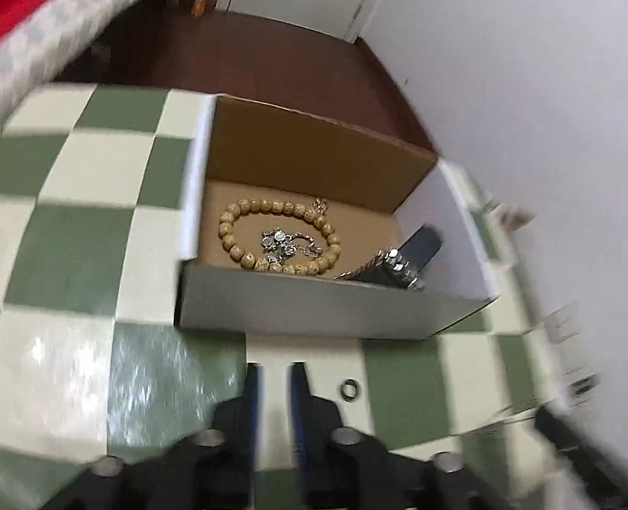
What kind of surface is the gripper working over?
A shiny green and cream checkered surface.
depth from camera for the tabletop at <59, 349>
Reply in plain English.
Roughly 13.4 cm from the viewpoint.
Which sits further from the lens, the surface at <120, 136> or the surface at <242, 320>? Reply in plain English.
The surface at <120, 136> is more distant.
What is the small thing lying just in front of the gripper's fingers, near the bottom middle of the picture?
It is a small, dark ring-shaped object.
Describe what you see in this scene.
An open cardboard box with whitish outer sides sits on a green and cream checkered surface, holding a string of tan beads, some silvery jewelry and a dark item with a shiny metallic part. A small dark ring lies outside the box, near the black fingers of a gripper. A pale wall is on the right, and a reddish-brown floor is visible behind.
